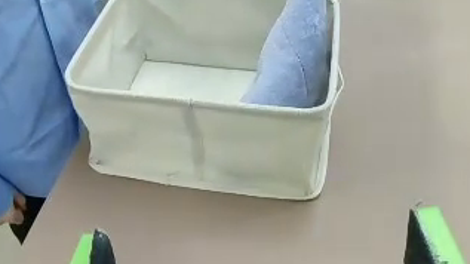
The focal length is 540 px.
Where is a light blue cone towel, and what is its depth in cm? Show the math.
Pixel: (295, 46)
Edges: (273, 27), (330, 49)
Apparent size = sqrt((330 - 273)^2 + (49 - 27)^2) = 61 px
Physical size ≈ 7.1 cm
Distance from the camera = focal length * physical size / apparent size = 540 * 7.1 / 61 = 62.9 cm
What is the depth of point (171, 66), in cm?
76.4
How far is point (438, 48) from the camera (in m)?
0.779
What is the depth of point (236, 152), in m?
0.554
